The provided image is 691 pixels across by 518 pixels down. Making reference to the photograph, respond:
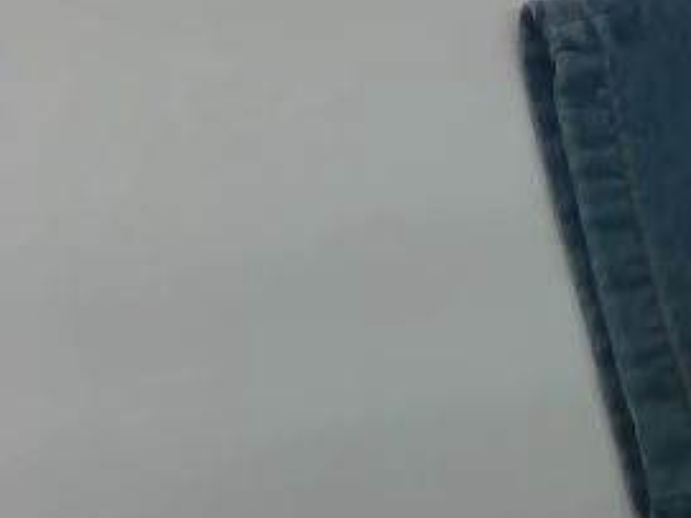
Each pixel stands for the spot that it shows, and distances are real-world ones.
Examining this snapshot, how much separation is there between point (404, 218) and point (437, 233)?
1.1 cm

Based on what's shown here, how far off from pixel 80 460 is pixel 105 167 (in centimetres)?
9.0

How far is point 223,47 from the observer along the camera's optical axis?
1.601 feet

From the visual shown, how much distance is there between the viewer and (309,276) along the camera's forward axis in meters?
0.449

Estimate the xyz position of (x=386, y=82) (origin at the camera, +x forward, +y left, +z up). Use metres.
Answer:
(0.473, -0.012, 0.052)

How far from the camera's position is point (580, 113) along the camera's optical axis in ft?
1.476

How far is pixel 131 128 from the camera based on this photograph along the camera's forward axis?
1.574 ft

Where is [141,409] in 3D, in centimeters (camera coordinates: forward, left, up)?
(44.0, 5.6, -4.2)

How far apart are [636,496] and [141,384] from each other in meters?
0.141

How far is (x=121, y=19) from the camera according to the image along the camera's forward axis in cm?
49.7

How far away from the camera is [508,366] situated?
0.429 metres

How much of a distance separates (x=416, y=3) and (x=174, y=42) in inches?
2.92

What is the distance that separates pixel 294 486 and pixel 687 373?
4.35 inches

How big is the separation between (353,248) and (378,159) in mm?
29

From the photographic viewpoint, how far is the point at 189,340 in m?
0.447

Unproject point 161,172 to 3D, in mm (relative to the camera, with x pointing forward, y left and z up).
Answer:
(472, 53, 25)

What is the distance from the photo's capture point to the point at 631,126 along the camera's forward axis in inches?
17.51

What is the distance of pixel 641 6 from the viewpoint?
0.461m
